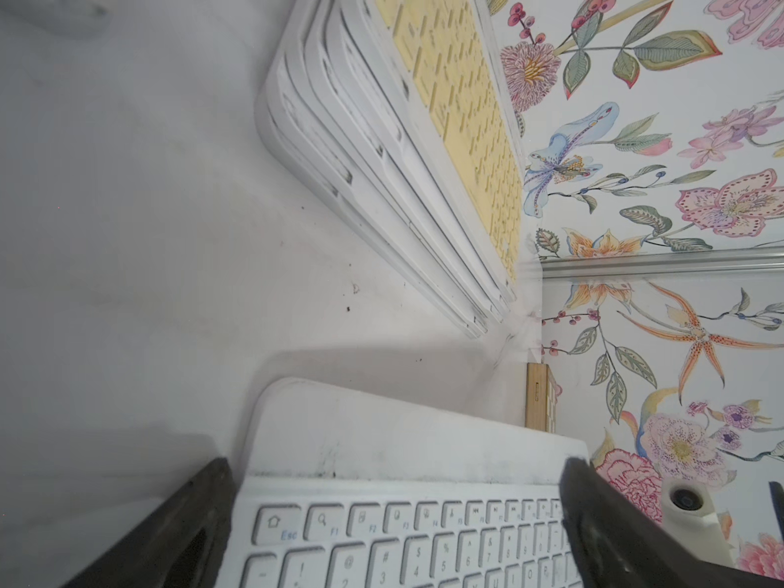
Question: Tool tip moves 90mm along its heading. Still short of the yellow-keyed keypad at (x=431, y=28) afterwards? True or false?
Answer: True.

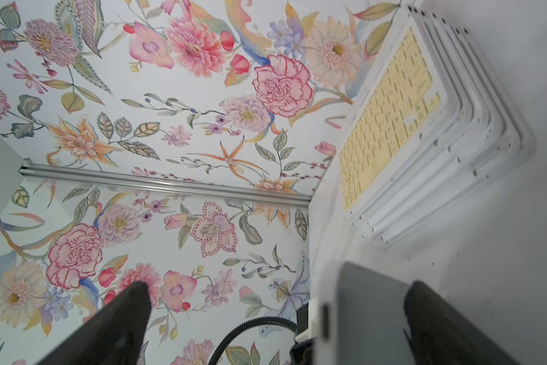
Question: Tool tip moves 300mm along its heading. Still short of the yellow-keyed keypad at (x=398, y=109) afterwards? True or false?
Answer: False.

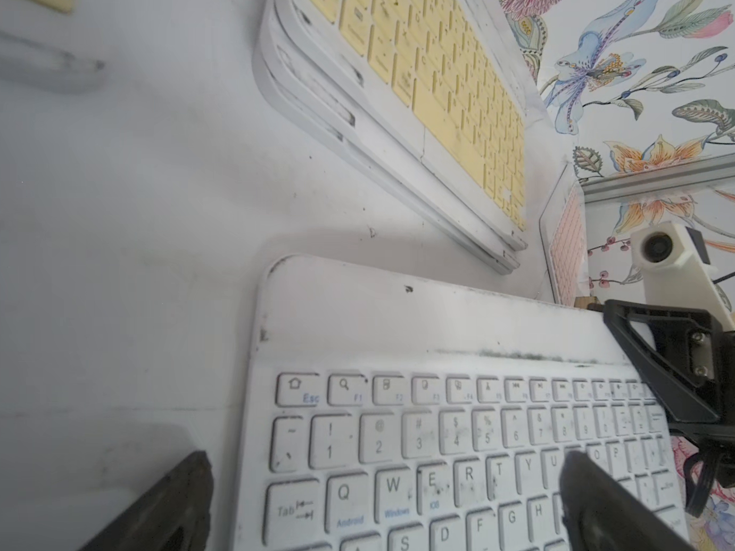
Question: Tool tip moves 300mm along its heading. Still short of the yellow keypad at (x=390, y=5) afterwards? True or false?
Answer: False.

